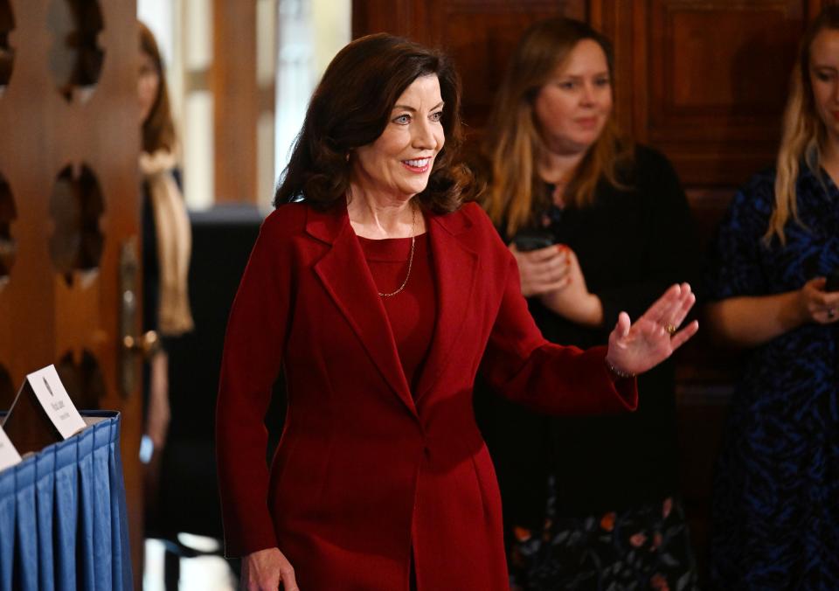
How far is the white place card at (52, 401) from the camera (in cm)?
511.8
